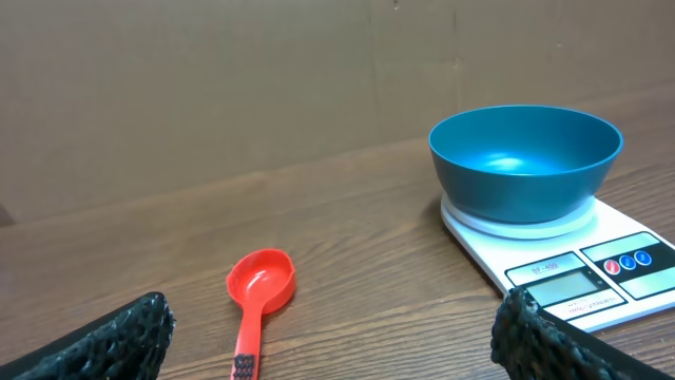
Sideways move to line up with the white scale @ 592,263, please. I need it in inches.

right by 8.4

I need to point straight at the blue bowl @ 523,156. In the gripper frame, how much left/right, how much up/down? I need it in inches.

right by 8.5, then down by 2.7

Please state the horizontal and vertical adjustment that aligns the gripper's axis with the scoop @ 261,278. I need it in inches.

left by 3.1, then down by 6.2

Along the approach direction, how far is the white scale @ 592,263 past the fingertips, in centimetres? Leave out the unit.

15.9

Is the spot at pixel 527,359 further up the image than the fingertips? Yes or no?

No.

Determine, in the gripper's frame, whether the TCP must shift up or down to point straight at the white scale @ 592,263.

down

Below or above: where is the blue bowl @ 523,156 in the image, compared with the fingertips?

Above.

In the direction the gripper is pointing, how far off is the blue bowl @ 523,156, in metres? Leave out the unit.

0.307

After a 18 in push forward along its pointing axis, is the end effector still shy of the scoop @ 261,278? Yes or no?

No.

